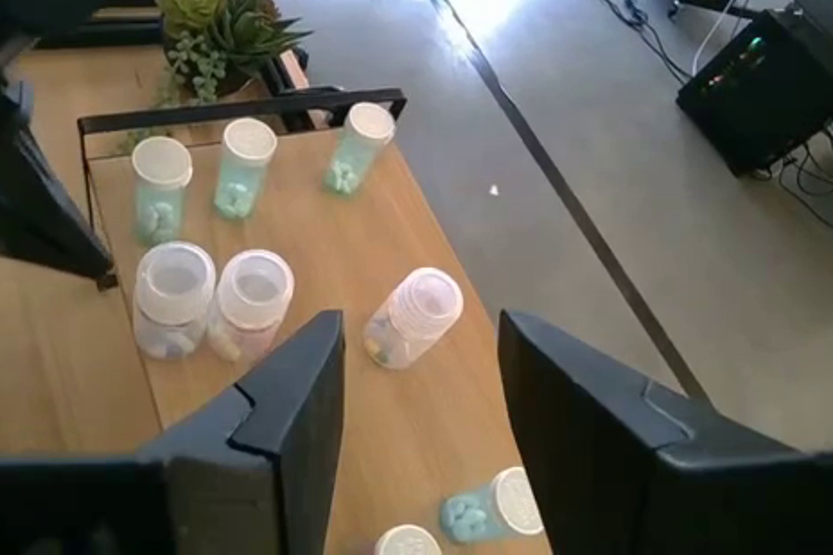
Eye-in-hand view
If a box is put right beside the white cap at [175, 270] on its left-hand side in the picture, is it horizontally closer to the white bottle at [422, 309] than the white cap at [175, 270] is? Answer: No
If the white cap at [175, 270] were packed so it is in the same image column as the light blue bottle at [370, 126], would that mean pushing it left? Answer: No
If a level laser beam moves downward across the image from its top, which of the light blue bottle at [370, 126] or the white bottle at [422, 309] does it cross first? Answer: The light blue bottle
To grab the white bottle at [422, 309] from the side while staying clear of the plastic cup at [162, 160], approach from its left or right side, camera's view? Answer: Right
